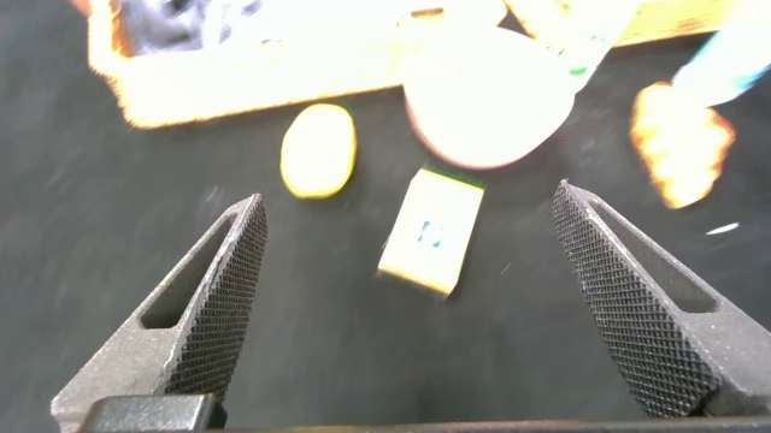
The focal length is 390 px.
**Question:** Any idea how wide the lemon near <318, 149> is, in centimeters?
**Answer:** Probably around 6.4 centimeters.

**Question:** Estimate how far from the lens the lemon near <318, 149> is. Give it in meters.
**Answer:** Its depth is about 0.332 meters.

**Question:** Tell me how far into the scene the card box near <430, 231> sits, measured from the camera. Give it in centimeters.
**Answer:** The camera is 31.7 centimeters from the card box near <430, 231>.

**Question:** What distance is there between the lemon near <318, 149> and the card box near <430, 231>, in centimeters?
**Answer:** approx 11.7 centimeters

